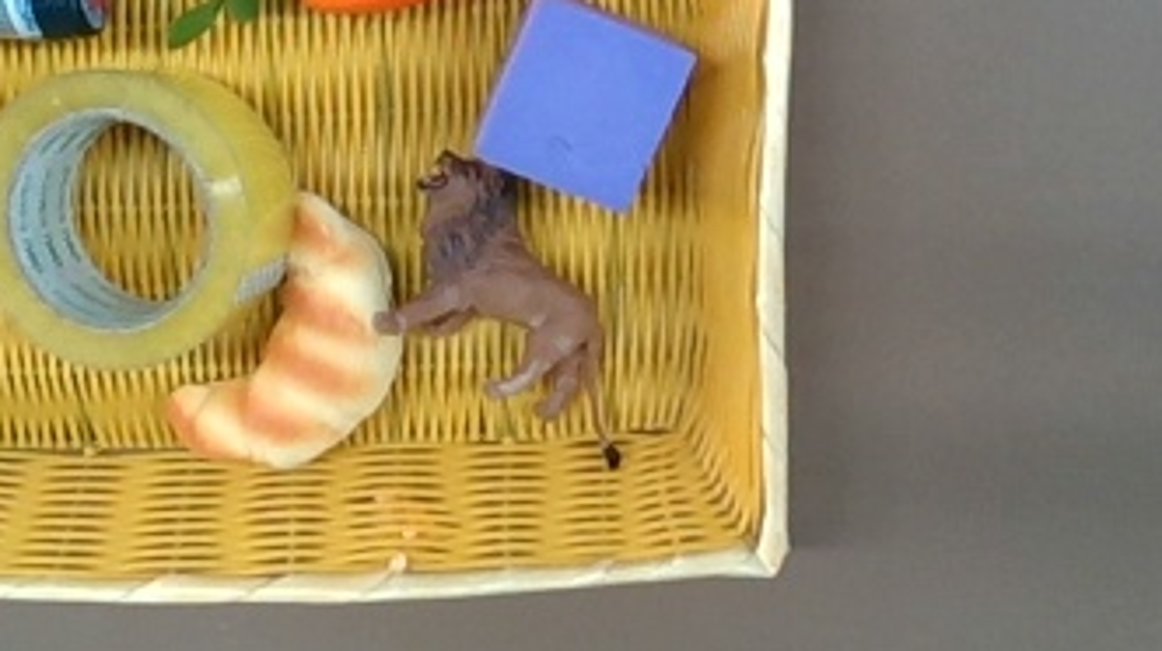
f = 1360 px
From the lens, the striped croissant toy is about 527 millimeters away.
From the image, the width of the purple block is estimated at 60 millimeters.
